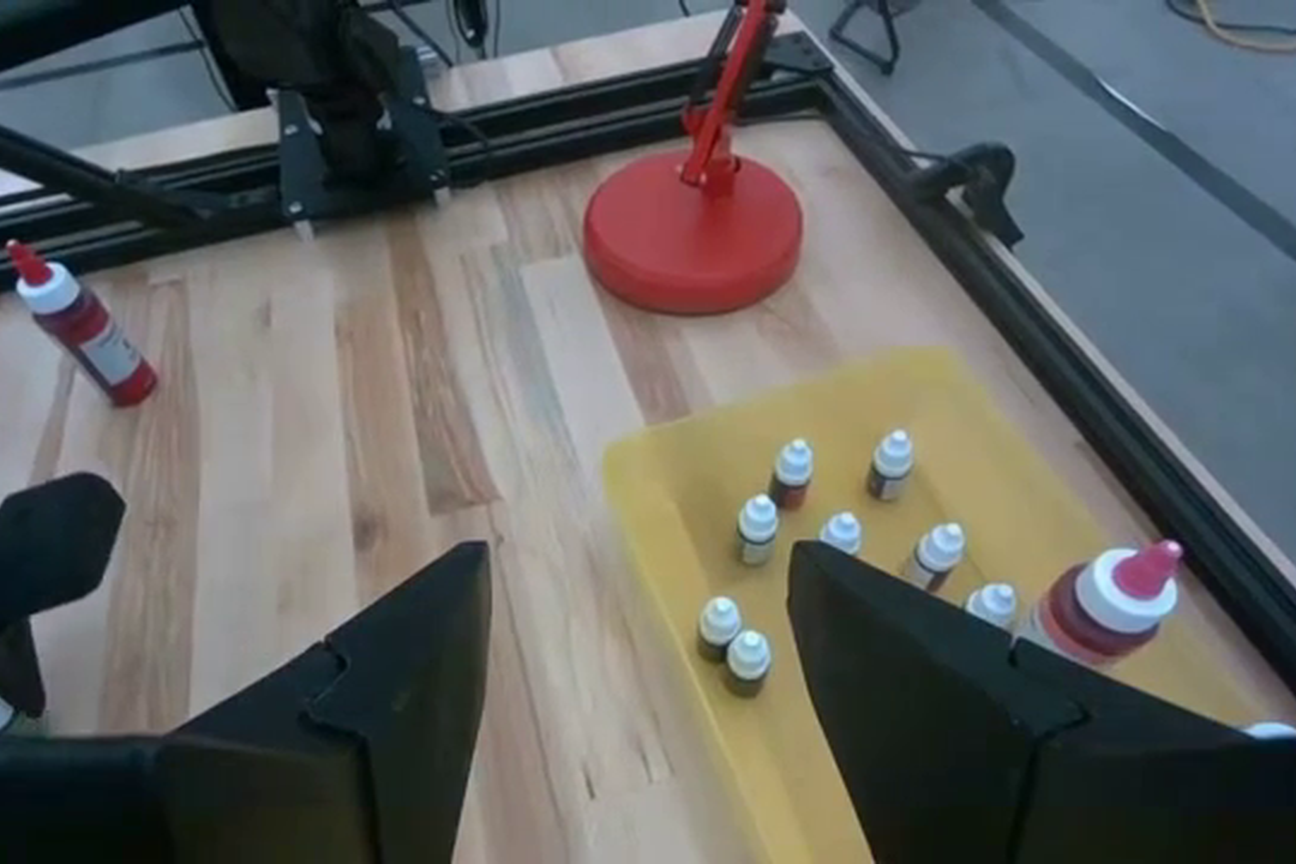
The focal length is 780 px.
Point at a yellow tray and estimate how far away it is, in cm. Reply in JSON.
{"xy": [690, 466], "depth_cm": 43.5}
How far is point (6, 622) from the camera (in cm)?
30.3
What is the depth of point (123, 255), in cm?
58.1
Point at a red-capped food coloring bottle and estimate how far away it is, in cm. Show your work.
Pixel: (70, 313)
Endpoints: (8, 246), (147, 395)
Size in the image = √((147 − 8)² + (395 − 246)²) = 204 px
Real size ≈ 11.5 cm
Distance = focal length × real size / size in the image = 780 × 11.5 / 204 = 44.0 cm
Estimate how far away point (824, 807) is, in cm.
32.9
